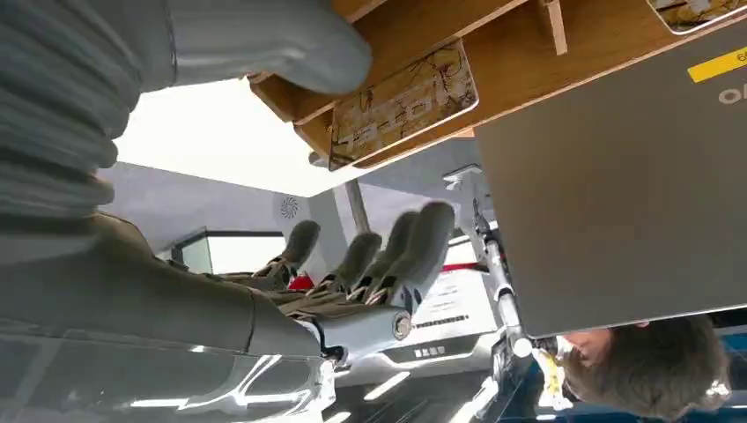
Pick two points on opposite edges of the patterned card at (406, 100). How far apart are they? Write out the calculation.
Physical span ≈ 5.5 cm
Edge pixels: (329, 137), (471, 71)
Span in pixels = sqrt((471 - 329)^2 + (137 - 71)^2) = 157 px
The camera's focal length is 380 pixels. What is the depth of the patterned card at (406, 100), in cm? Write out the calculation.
Distance = focal length * physical span / span in pixels = 380 * 5.5 / 157 = 13.3 cm
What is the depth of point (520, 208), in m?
0.280
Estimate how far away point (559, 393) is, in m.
1.802
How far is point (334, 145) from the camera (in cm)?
13.9
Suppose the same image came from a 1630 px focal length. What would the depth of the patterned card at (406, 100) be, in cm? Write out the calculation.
Distance = focal length * physical span / span in pixels = 1630 * 5.5 / 157 = 57.1 cm
